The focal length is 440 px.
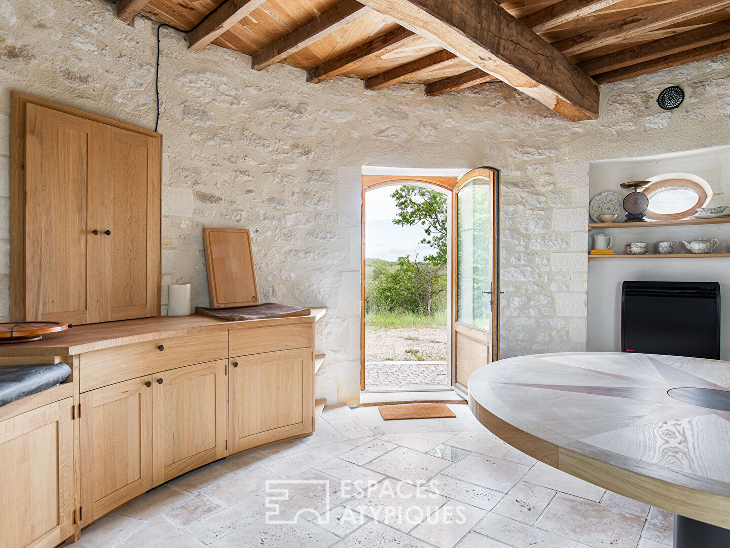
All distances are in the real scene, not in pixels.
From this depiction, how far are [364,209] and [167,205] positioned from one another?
184 centimetres

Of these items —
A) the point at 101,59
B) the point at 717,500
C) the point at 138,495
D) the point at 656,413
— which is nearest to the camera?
the point at 717,500

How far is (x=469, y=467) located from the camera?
262cm

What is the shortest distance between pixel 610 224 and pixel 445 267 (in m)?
2.86

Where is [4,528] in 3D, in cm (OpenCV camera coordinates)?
(-124, 88, 151)

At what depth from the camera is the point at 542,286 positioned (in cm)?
372

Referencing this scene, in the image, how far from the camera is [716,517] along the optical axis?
33.5 inches

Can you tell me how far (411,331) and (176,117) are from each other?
441cm

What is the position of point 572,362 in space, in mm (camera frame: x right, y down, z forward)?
(931, 395, 1965)

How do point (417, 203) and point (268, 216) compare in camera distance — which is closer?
point (268, 216)

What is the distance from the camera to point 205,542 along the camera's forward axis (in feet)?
6.19

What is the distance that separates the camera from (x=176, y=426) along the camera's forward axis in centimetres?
235

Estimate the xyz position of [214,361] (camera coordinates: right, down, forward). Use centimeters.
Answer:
(-87, 50, 253)

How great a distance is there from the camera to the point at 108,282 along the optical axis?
8.38ft

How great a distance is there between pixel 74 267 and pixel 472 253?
300 centimetres

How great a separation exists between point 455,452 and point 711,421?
5.97ft

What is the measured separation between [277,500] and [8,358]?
136cm

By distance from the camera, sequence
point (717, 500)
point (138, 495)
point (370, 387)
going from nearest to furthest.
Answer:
1. point (717, 500)
2. point (138, 495)
3. point (370, 387)

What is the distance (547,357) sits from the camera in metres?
2.06

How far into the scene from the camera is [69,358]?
1819 mm

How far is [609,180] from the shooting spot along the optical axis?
12.1 feet

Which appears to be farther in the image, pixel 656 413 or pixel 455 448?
pixel 455 448

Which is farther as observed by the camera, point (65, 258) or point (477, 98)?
point (477, 98)
